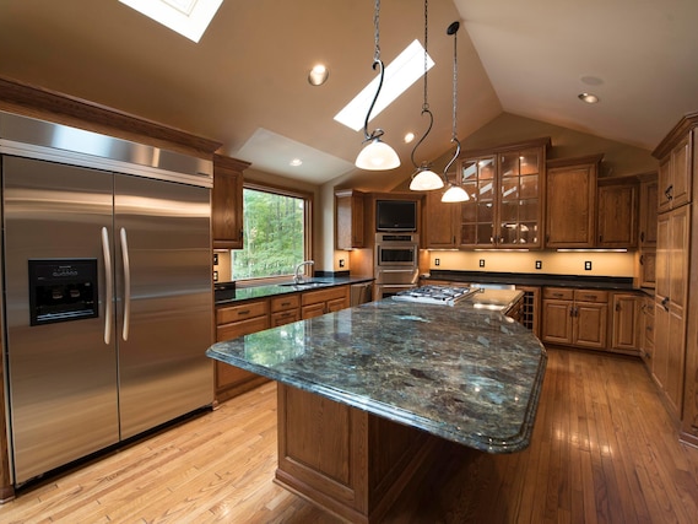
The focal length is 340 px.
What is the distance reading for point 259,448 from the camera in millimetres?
2244

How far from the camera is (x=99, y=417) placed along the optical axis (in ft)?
6.96

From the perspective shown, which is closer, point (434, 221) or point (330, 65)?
point (330, 65)

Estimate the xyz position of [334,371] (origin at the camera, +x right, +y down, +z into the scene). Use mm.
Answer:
(-49, 382, 1188)

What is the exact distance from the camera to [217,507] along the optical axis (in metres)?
1.74

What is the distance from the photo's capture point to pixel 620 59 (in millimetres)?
2486

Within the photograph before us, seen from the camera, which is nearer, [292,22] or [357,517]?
[357,517]

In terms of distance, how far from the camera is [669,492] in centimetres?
174

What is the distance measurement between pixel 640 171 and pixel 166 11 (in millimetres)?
5036

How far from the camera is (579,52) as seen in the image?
8.48 ft

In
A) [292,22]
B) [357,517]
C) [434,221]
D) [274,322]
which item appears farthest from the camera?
[434,221]

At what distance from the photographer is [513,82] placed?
3.73 m

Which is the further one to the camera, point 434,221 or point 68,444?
point 434,221

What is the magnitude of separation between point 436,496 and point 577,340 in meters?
3.26

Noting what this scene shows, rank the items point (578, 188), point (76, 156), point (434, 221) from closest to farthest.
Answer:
point (76, 156) → point (578, 188) → point (434, 221)

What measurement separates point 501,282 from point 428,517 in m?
3.62

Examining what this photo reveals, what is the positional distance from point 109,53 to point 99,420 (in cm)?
225

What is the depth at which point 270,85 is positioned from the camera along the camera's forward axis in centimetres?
282

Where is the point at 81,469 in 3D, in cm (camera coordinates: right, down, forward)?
(-158, 123, 207)

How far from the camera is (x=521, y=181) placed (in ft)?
14.5

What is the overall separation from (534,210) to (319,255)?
9.93 feet

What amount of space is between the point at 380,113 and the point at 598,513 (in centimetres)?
363

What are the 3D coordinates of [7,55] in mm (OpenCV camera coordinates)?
(-1927, -1168, 2000)
